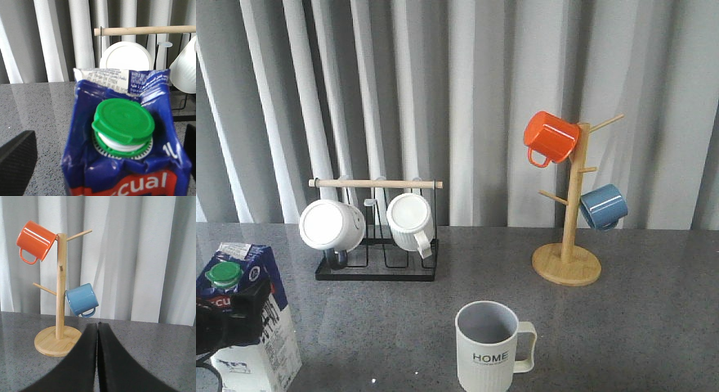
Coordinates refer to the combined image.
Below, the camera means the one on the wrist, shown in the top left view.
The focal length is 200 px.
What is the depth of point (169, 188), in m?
0.10
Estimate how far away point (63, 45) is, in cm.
53.7
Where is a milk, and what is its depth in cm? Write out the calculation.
Pixel: (123, 163)
Edges: (69, 132), (175, 132)
Size in the image = 175 - 69 = 106 px
Actual size ≈ 5.2 cm
Depth = focal length * actual size / size in the image = 200 * 5.2 / 106 = 9.8 cm
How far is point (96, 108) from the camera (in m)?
0.10
